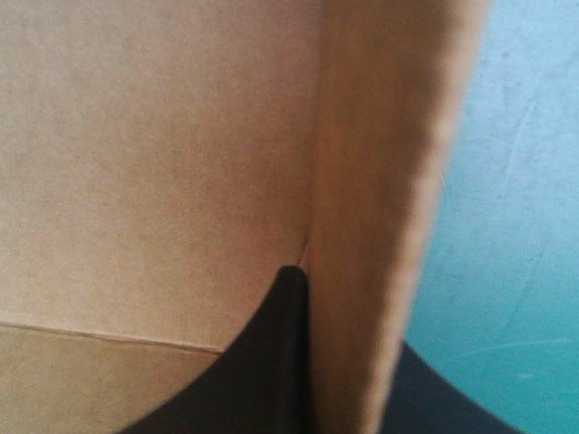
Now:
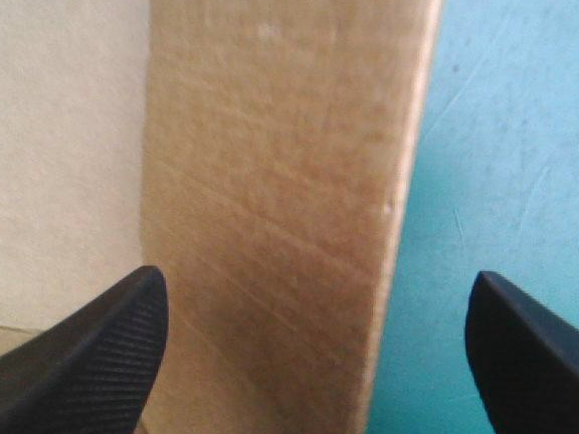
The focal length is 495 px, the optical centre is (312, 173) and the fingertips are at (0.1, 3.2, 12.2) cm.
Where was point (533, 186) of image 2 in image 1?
[519, 125]
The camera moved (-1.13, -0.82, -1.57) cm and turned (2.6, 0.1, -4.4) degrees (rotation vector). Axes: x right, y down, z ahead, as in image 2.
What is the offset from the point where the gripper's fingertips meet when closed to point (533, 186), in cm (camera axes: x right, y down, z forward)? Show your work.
In image 1: (519, 125)
Lens distortion: small
With the camera's turn undone = (519, 125) rotated by (-2.6, -0.1, 4.4) degrees = (520, 164)
Shift in y = 164 - 186 = -22 px
Pixels from centre = 164 - 173 = -9 px
Depth = (focal length · move down - pixels from centre · move ahead) / shift = (495 · (-0.82) - (-9) · (-1.57)) / (-22) = (-405.9 - 14.13) / (-22) = -420.03 / (-22) = 19.1 cm
Right of the camera = (x - centre x) · depth / focal length = (533 - 312) · 19.1 / 495 = 8.5 cm
Down from the camera = (y - centre y) · depth / focal length = (186 - 173) · 19.1 / 495 = 0.5 cm
Offset = (right, down, depth) - fingertips = (8.5, 0.5, 19.1) - (0.1, 3.2, 12.2) = (8.4, -2.7, 6.9) cm
Between the fingers? no
